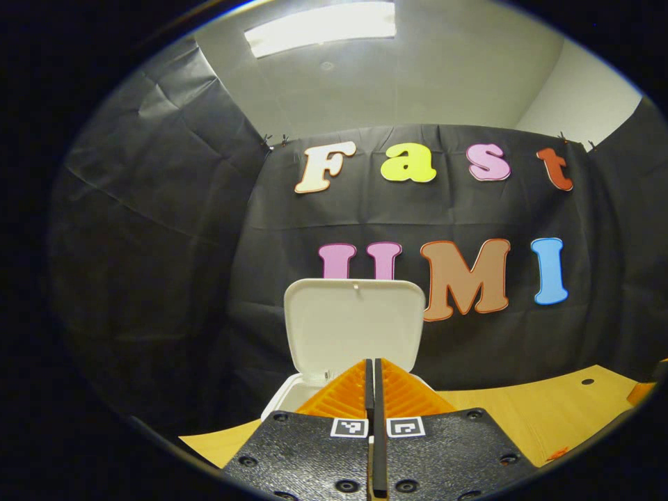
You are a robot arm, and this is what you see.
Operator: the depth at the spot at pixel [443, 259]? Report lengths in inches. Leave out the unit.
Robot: 25.5
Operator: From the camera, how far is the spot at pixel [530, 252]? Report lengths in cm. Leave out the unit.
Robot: 54.2
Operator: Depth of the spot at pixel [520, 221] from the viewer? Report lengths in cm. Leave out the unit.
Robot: 57.1
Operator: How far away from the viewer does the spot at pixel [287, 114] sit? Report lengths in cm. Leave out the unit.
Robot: 171.3
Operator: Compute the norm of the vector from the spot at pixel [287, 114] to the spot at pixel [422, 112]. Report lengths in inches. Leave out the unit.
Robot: 49.8
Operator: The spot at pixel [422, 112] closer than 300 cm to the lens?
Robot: yes
